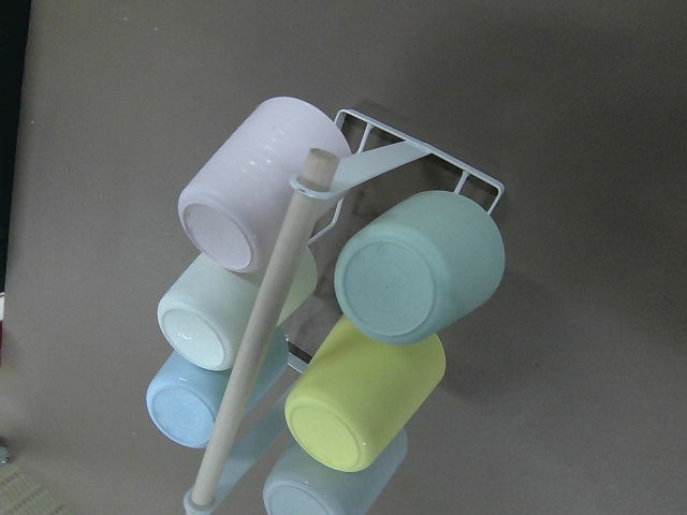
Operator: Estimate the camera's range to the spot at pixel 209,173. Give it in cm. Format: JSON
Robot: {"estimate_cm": 25.1}
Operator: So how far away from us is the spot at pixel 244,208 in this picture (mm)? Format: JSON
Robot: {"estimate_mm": 243}
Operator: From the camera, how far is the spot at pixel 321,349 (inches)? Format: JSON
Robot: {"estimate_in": 11.5}
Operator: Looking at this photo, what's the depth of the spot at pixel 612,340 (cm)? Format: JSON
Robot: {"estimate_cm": 34.2}
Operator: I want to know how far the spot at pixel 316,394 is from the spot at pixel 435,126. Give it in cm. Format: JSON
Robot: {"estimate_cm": 20.4}
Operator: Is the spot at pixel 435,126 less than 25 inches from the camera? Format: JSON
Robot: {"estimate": true}
